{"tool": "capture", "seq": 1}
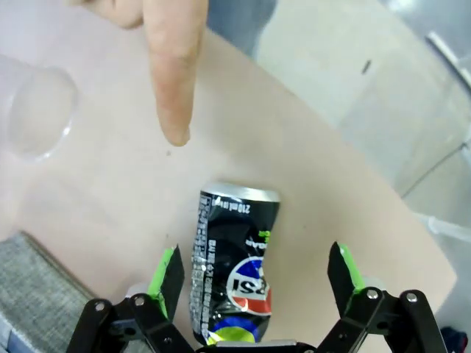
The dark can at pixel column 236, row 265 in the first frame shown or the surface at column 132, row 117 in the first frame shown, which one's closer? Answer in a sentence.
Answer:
Between the surface at column 132, row 117 in the first frame shown and the dark can at pixel column 236, row 265 in the first frame shown, the lens is nearest to the dark can at pixel column 236, row 265 in the first frame shown.
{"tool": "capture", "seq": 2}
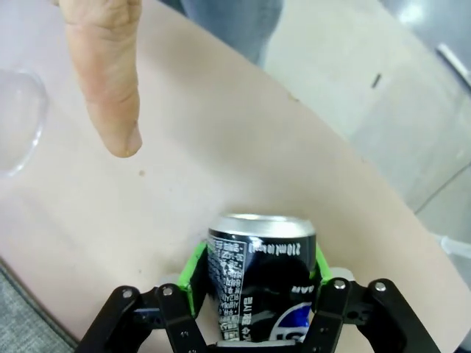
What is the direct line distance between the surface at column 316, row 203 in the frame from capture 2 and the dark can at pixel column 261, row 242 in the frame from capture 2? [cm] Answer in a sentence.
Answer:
From the surface at column 316, row 203 in the frame from capture 2 to the dark can at pixel column 261, row 242 in the frame from capture 2 it is 6.0 cm.
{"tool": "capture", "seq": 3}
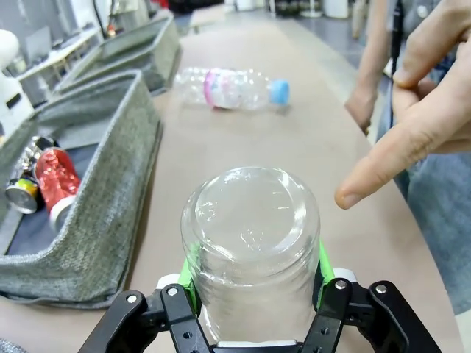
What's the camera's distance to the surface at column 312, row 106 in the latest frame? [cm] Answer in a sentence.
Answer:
Relative to the camera, the surface at column 312, row 106 in the latest frame sits at a depth of 34.6 cm.
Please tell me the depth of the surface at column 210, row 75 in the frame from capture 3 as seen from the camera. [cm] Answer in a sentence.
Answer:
By my estimate, the surface at column 210, row 75 in the frame from capture 3 is 34.4 cm from the camera.
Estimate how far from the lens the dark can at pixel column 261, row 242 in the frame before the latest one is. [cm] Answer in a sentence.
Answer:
The dark can at pixel column 261, row 242 in the frame before the latest one lies at roughly 10.6 cm from the camera.
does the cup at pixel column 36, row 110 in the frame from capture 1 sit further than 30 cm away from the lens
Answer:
no
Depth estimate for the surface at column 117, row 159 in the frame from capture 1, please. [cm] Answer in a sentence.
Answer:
The surface at column 117, row 159 in the frame from capture 1 is at a depth of 19.4 cm.
